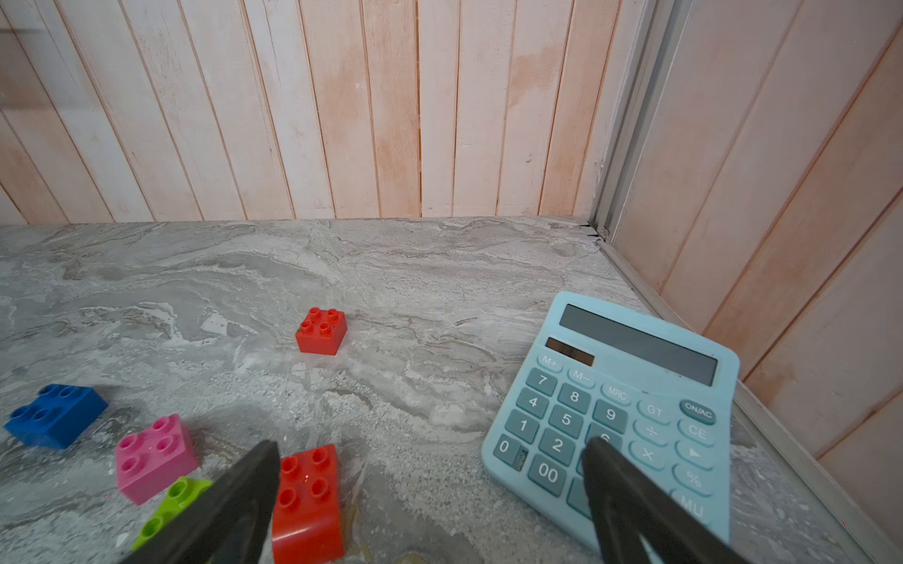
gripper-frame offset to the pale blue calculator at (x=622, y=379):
right: 126 mm; down: 64 mm; forward: 100 mm
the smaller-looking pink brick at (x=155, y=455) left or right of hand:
left
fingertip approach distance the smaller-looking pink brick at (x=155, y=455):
59 mm
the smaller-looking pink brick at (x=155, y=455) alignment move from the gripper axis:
left: 166 mm; down: 84 mm
